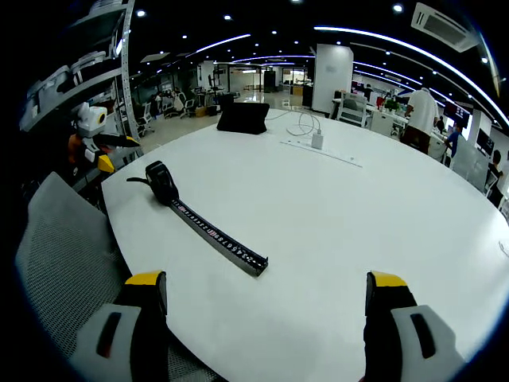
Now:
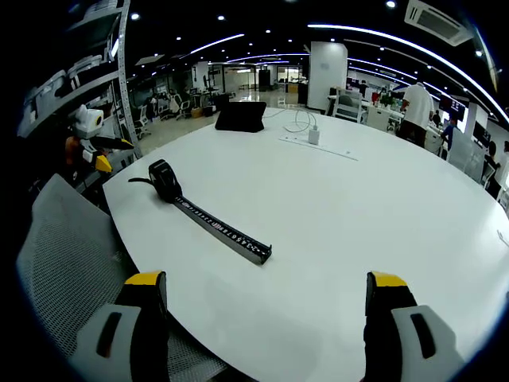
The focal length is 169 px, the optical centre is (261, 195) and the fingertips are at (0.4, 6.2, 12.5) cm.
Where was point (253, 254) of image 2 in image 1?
[249, 265]
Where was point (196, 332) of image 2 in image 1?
[190, 339]
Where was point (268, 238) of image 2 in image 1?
[264, 247]
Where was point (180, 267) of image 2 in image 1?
[175, 272]
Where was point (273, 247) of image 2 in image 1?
[269, 259]
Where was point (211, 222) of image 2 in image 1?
[206, 229]
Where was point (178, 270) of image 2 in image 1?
[174, 274]
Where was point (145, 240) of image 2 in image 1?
[140, 243]
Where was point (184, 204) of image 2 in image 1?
[180, 207]
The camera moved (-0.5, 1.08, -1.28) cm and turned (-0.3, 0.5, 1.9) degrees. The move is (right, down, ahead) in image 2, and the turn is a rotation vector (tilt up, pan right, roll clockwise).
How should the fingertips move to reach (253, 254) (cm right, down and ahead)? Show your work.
Same point in image 1: (249, 265)
Lens distortion: too large to triangulate
Depth by eye ≈ 22.9 cm
Right of the camera ≈ -1.1 cm
Down from the camera ≈ 8.3 cm
Offset = (right, down, depth) − fingertips = (-1.1, 8.3, 22.9) − (0.4, 6.2, 12.5) = (-1.5, 2.1, 10.4) cm
Would the fingertips close on that exact spot? no
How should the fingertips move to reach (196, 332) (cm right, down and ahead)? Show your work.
Same point in image 1: (190, 339)
Lens distortion: too large to triangulate
Depth by eye ≈ 14.8 cm
Right of the camera ≈ -8.0 cm
Down from the camera ≈ 17.0 cm
Offset = (right, down, depth) − fingertips = (-8.0, 17.0, 14.8) − (0.4, 6.2, 12.5) = (-8.4, 10.8, 2.3) cm
Would the fingertips close on that exact spot? no
